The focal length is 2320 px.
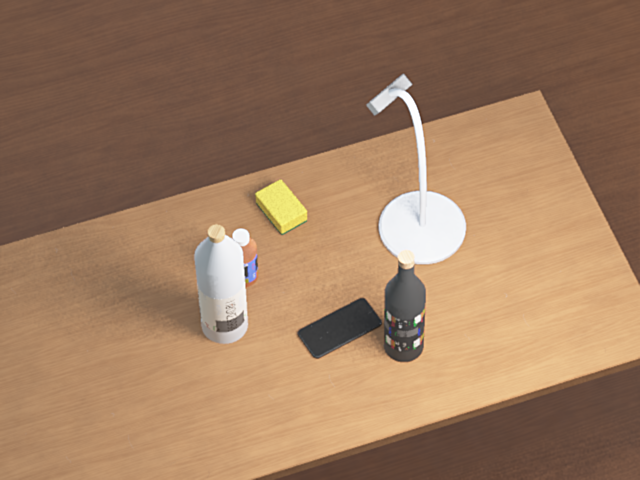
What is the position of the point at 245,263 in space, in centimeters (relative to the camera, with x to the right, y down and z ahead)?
(-14.1, 4.5, 440.5)

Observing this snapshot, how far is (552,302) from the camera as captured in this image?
174.92 inches

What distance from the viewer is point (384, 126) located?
553.8 cm

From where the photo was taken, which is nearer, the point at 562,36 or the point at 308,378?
the point at 308,378

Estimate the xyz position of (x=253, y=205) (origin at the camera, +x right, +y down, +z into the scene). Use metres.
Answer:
(-0.131, -0.068, 4.581)

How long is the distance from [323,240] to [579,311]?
516mm

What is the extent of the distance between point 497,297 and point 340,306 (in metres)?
0.301

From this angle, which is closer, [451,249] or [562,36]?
[451,249]

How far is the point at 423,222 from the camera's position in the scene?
451.1 centimetres

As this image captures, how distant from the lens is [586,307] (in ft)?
14.552

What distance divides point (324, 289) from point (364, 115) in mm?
1163

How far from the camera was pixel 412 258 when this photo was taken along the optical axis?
13.591 ft

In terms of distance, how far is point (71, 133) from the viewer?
554.0 cm

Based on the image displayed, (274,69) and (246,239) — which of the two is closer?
(246,239)

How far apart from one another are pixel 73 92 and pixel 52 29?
20.7 cm

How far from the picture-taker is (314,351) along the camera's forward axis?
437.9 cm

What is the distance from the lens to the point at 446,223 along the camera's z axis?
4.528 metres
